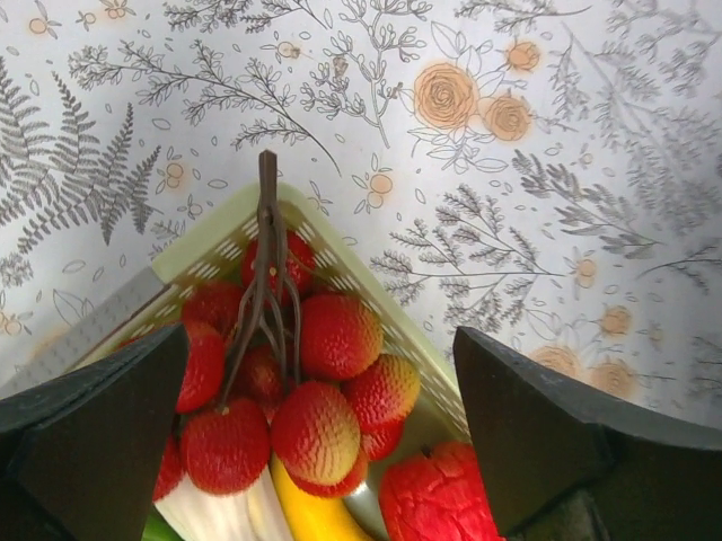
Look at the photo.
the red fruit seen at (226, 442) left/right from fingers: 4 centimetres to the left
end effector tip to the yellow banana seen at (318, 517) distance: 14 centimetres
the red fruit seen at (226, 442) z-depth: 19 centimetres
